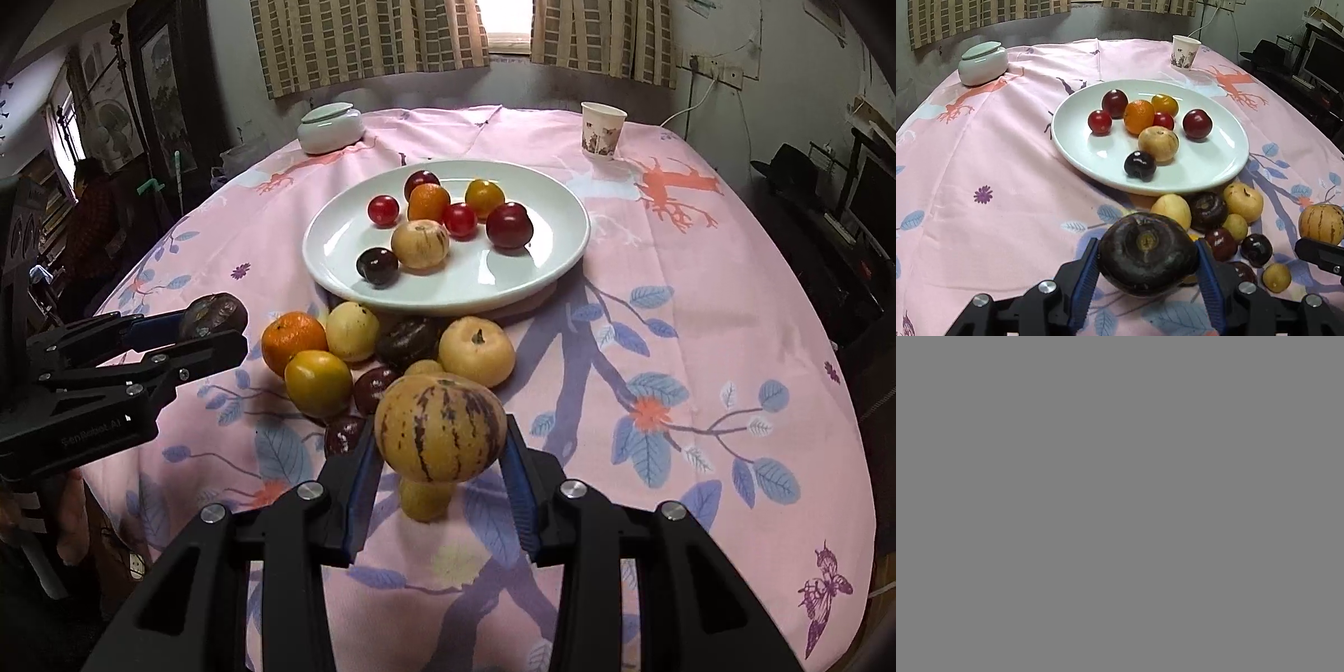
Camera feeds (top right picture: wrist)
Prompt: Teleop here, how wide is the dark fruit near (1148,257) so I can set the jaws (centimetres)? A rough figure will do.
Response: 5

